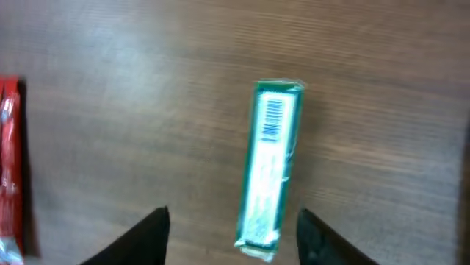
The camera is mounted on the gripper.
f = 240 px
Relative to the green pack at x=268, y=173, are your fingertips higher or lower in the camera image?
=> lower
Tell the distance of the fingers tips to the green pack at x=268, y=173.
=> 0.034m
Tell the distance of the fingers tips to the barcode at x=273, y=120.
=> 0.051m
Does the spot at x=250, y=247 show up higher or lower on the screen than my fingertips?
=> lower
